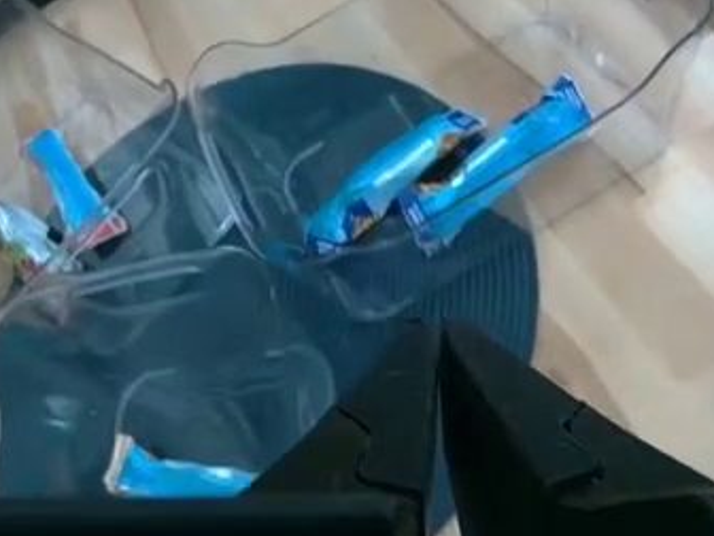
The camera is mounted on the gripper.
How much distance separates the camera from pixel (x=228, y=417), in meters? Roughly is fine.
0.41 meters.
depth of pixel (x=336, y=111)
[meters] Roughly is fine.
0.49 meters.
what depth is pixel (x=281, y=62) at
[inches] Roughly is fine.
21 inches.
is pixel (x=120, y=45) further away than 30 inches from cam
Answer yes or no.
No.
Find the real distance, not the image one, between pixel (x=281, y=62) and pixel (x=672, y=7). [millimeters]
283 millimeters.
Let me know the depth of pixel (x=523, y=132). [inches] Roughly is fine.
16 inches.
